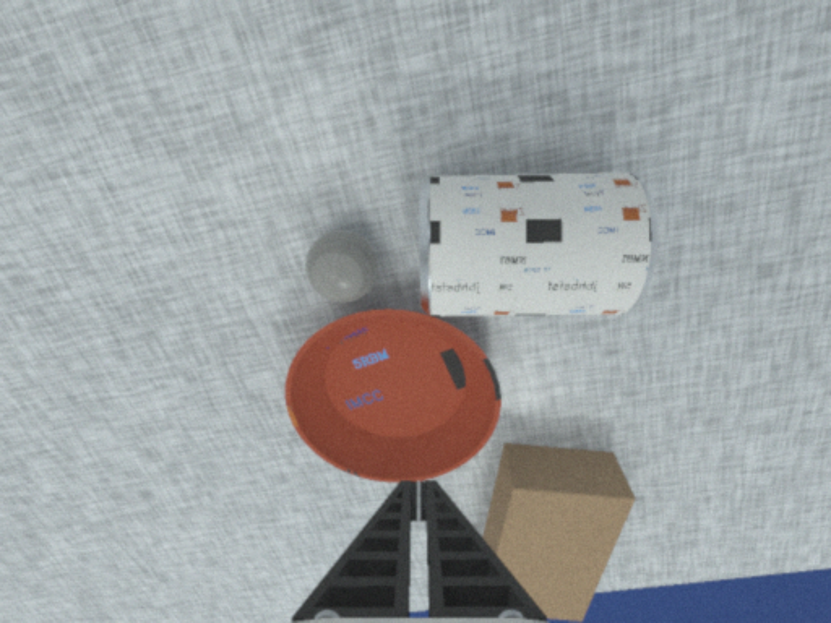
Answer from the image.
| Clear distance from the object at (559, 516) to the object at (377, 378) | 31 mm |
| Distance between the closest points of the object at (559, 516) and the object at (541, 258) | 136 mm |
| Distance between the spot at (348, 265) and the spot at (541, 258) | 103 mm |
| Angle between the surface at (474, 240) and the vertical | 66 deg |
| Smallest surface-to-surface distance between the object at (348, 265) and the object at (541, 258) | 26 mm |
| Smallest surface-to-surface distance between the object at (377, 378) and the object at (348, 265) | 8 mm |
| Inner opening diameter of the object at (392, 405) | 136 mm |
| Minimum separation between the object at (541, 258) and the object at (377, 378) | 7 mm |
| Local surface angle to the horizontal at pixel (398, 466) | 56 deg |
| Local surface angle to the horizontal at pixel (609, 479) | 90 deg |
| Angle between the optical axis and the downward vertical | 27 deg |
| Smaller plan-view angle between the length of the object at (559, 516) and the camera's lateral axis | 85 deg |
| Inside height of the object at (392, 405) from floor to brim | 24 mm |
